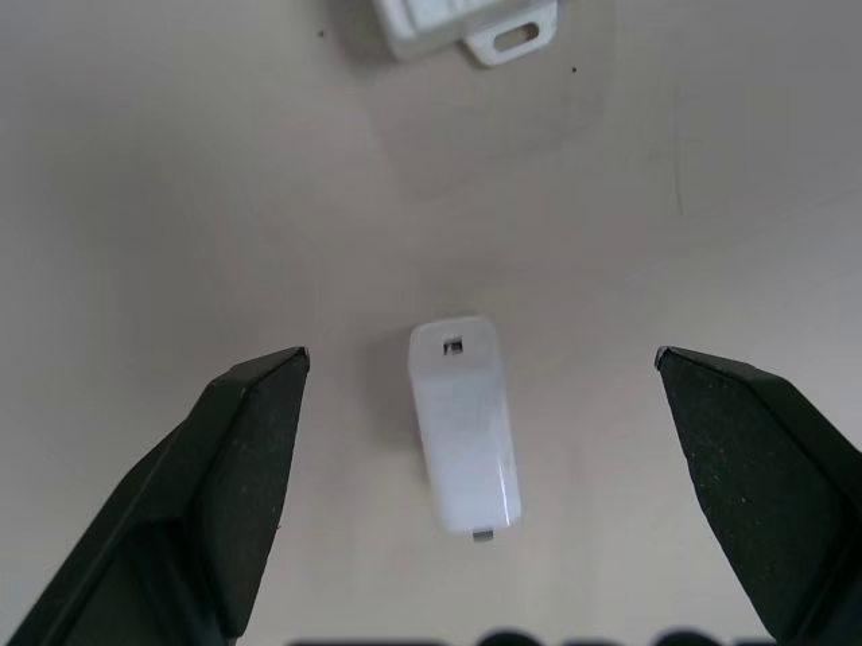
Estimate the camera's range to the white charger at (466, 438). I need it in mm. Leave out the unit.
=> 134
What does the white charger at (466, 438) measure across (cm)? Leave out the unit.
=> 2.3
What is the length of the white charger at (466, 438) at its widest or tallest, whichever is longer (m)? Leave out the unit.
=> 0.060
